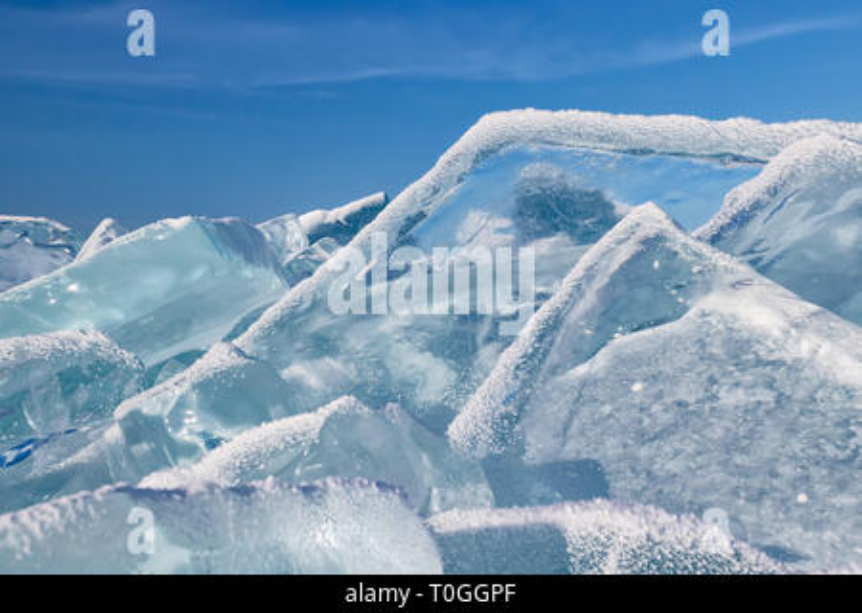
Q: distance camera the ice shard at (341, 456)
Reply in plain English.
A: 5.8 ft from the camera.
